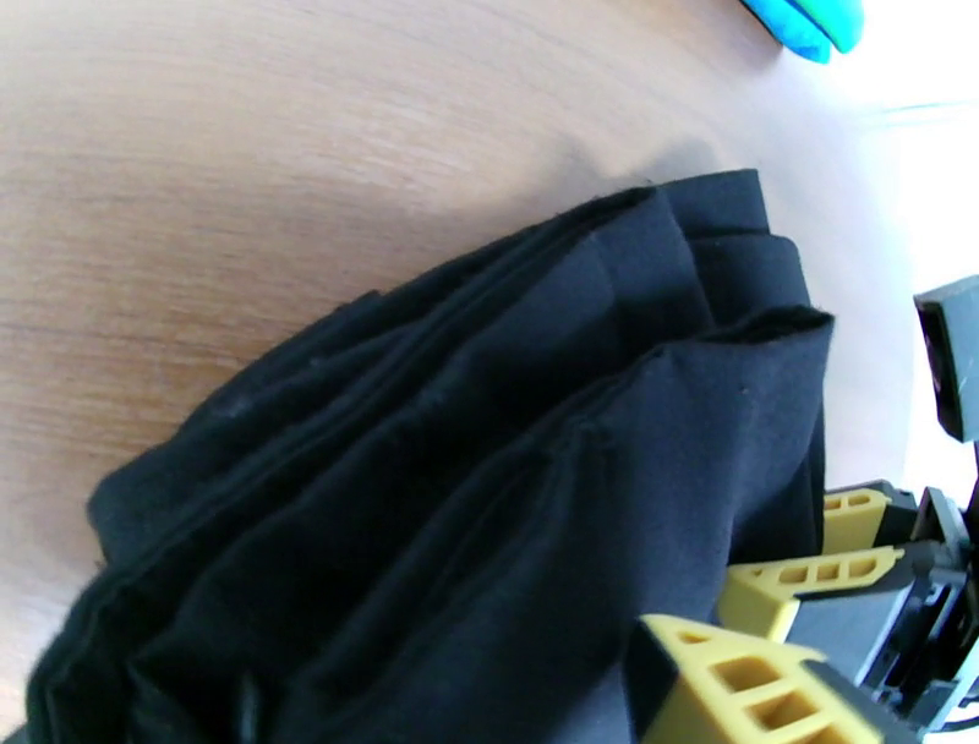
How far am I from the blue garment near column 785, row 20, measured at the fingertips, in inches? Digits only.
10.7
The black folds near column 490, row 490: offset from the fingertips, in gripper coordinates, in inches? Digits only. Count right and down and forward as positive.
(0.1, -1.0, 0.5)
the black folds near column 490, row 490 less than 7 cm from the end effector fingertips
yes
